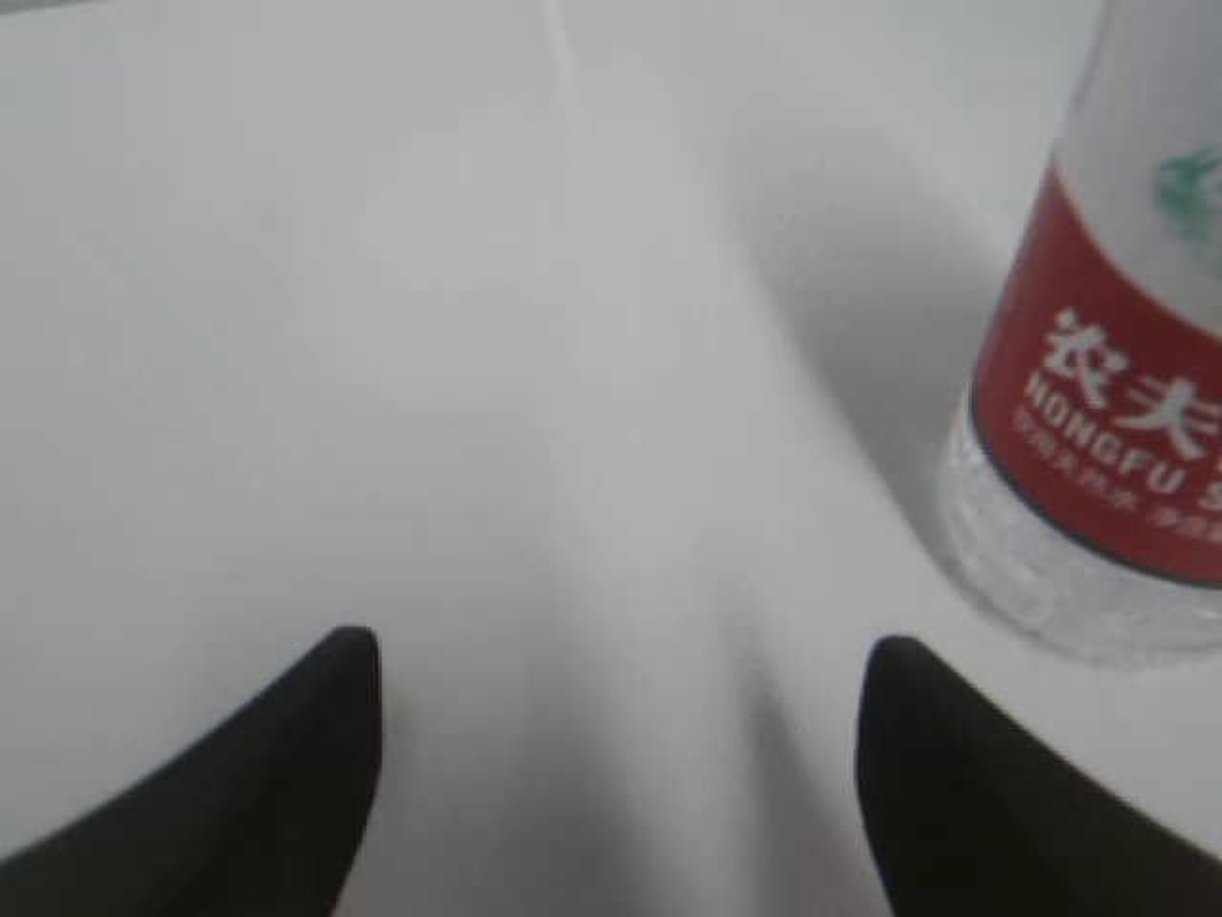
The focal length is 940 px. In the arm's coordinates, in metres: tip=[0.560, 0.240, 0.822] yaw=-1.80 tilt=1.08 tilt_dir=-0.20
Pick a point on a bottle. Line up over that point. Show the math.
Bottle: pixel (1079, 476)
Spot straight below the gripper: (641, 812)
Error right in the picture ≈ 0.066 m
Error up in the picture ≈ 0.030 m
Picture right, in the arm's axes = (cos(yaw), sin(yaw)) = (cos(-1.80), sin(-1.80)) = (-0.227, -0.974)
Picture up, in the arm's axes = (-sin(yaw), cos(yaw)) = (0.974, -0.227)
Move = error right · picture right + error up · picture up = 0.066 · (-0.227, -0.974) + 0.030 · (0.974, -0.227) = (0.014, -0.071) m
New position = tip + move = (0.560, 0.240) + (0.014, -0.071) = (0.574, 0.169) m
Distance to move = √(0.014² + (-0.071)²) = 0.072 m
Lined up before the move (within 0.02 m)? 0.072 ≥ 0.02, so no
